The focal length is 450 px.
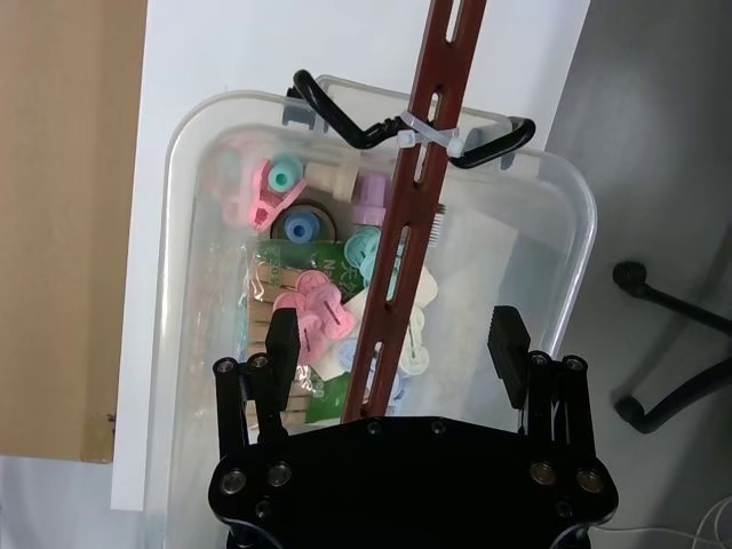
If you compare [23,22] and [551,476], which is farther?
[23,22]

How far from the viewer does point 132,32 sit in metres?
0.333

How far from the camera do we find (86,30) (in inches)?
12.96

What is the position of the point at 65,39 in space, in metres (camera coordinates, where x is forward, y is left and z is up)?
(0.330, 0.221, 0.175)

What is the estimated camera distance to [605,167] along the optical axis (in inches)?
40.72

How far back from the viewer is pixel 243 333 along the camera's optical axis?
0.323 m

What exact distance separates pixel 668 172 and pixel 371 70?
1.032 metres

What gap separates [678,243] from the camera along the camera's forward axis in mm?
1110

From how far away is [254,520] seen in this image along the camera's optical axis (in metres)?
0.100

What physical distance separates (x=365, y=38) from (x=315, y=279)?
0.577 ft

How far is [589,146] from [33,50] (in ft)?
3.383

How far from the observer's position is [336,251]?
0.316m

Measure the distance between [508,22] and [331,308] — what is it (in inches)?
9.61

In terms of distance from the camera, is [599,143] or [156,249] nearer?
[156,249]

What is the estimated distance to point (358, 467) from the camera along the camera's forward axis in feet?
0.367

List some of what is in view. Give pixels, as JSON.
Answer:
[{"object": "basket", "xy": [172, 229]}, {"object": "handle", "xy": [419, 195]}, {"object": "black wire hook", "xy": [344, 120]}]

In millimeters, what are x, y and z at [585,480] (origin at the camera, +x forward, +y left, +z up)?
(109, -54, -50)

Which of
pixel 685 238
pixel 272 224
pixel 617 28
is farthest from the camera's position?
pixel 685 238
